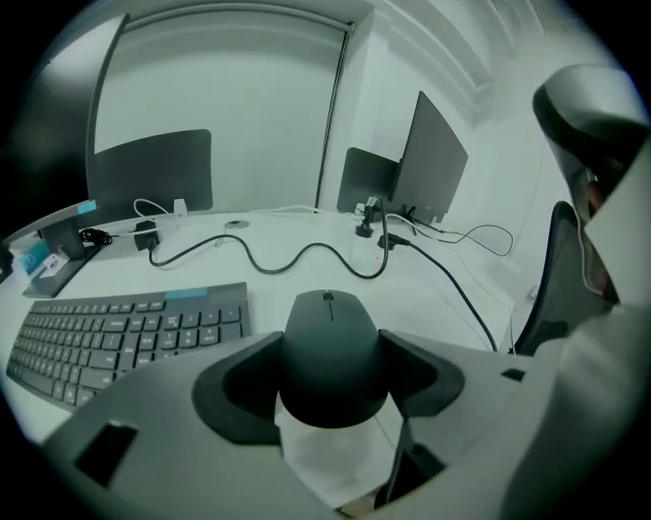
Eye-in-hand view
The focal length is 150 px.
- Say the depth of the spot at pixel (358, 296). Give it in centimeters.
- From the lens, the spot at pixel (358, 296) is about 20.8 centimeters away.
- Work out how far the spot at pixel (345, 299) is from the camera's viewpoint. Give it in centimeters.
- From the viewpoint of this photo, the spot at pixel (345, 299) is 12.8 centimeters away.
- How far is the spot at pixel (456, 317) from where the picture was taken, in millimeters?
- From where the picture was taken, the spot at pixel (456, 317) is about 191 millimeters away.
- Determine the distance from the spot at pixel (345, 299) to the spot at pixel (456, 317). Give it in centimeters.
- The spot at pixel (345, 299) and the spot at pixel (456, 317) are 20.5 centimeters apart.
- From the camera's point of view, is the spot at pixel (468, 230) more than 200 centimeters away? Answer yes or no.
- no
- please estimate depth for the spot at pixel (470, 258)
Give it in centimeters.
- Looking through the camera, the spot at pixel (470, 258) is about 44.3 centimeters away.
